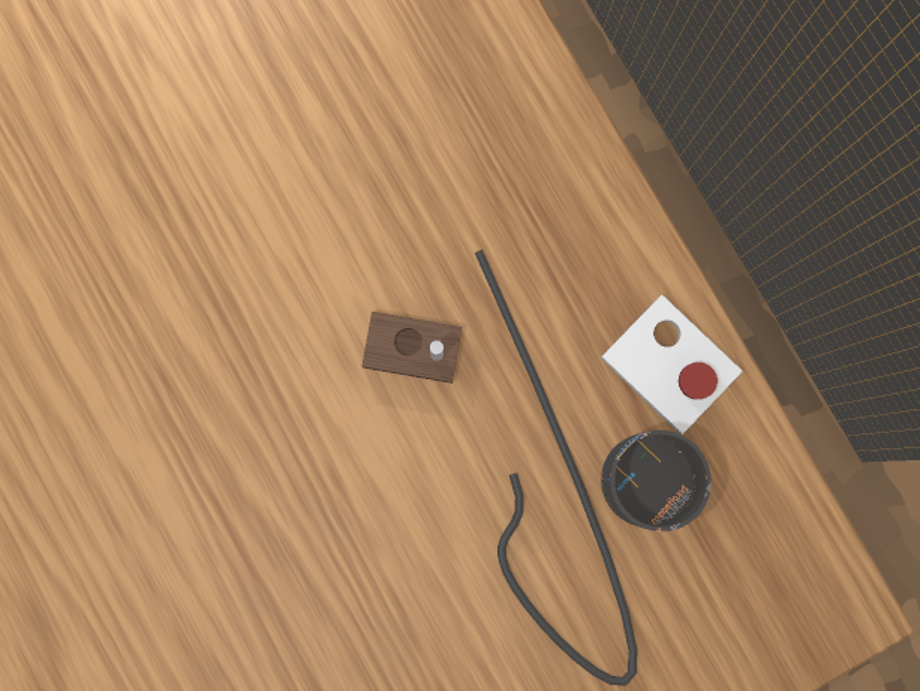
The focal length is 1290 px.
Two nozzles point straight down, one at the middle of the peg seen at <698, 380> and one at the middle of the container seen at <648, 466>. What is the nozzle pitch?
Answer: Roughly 0.081 m.
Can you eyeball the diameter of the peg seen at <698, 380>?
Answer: Roughly 0.027 m.
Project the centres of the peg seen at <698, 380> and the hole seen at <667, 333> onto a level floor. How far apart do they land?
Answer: Roughly 0.041 m.
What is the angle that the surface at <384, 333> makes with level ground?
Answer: Roughly 0 degrees.
